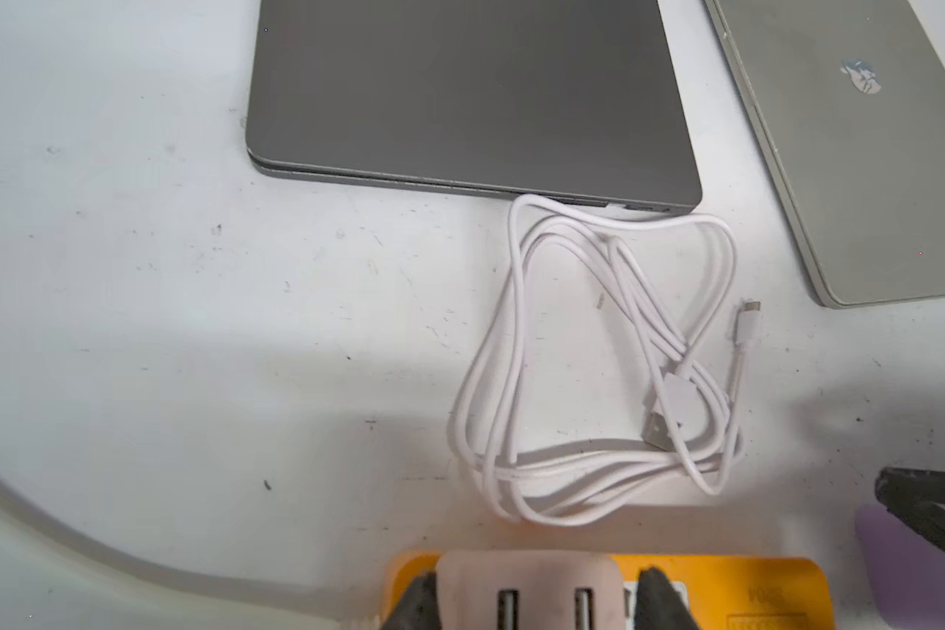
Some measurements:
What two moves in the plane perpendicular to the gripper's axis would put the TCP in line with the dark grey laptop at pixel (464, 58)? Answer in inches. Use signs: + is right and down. (-1.3, -3.3)
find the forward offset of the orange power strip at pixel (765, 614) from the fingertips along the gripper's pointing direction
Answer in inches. 1.8
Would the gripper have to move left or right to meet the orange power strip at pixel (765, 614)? right
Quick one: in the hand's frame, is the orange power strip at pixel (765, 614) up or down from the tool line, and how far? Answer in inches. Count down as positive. 3.0
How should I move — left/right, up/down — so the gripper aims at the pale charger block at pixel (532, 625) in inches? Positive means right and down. (0.0, 0.3)
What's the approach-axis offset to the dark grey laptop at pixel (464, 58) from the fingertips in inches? 7.9
